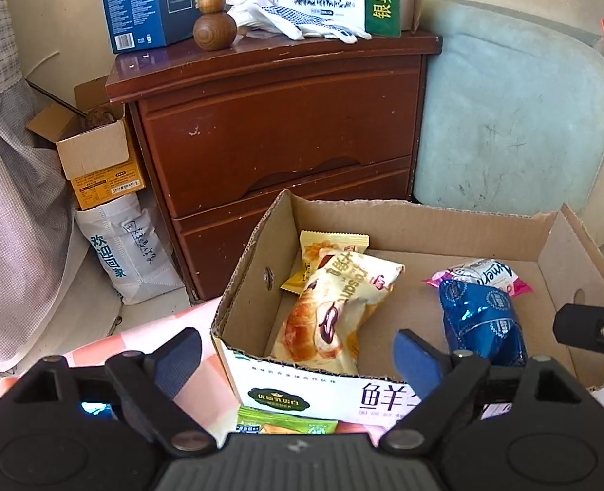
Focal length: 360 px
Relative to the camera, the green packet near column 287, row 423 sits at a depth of 227 millimetres.
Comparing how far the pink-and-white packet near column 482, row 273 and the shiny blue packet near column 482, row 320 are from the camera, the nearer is the shiny blue packet.
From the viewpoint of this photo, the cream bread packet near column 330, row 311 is 241 millimetres away.
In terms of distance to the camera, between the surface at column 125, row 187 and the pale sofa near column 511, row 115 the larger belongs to the surface at column 125, row 187.
